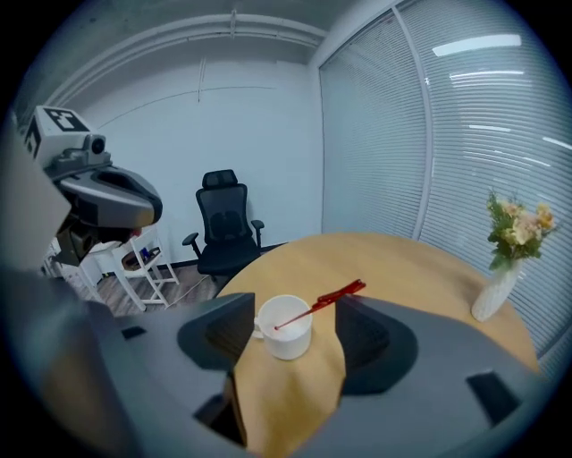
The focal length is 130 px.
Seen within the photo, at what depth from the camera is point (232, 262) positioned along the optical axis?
1002 millimetres

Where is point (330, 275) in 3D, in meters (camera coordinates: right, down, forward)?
(0.125, 0.145, 0.387)

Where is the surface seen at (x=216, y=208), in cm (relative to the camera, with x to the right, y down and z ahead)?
(-75.2, -18.9, 130.8)

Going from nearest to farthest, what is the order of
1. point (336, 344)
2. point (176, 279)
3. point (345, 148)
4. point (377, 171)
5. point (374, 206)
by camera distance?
point (336, 344)
point (377, 171)
point (374, 206)
point (345, 148)
point (176, 279)

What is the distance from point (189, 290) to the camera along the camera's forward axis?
1220 millimetres

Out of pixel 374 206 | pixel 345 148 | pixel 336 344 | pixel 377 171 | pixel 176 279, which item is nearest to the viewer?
pixel 336 344

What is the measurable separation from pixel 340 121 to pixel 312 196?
97.9 cm

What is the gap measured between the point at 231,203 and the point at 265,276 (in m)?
1.169

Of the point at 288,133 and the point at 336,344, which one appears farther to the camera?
the point at 288,133

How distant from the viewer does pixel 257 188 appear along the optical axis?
1.626 m

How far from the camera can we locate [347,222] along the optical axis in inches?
51.48

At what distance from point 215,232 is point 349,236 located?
1263mm

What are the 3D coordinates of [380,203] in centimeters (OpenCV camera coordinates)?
(69.0, -17.7, 90.0)

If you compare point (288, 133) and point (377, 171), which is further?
point (288, 133)

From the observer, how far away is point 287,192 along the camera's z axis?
5.693 ft

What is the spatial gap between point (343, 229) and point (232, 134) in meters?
1.671

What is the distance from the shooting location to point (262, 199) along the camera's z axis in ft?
5.517

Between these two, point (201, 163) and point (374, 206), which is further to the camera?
point (201, 163)

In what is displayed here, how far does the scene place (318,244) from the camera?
564 millimetres

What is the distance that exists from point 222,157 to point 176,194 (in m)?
0.729

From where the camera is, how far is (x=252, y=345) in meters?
0.206

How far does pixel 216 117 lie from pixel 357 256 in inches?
76.20

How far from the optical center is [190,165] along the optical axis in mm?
1308
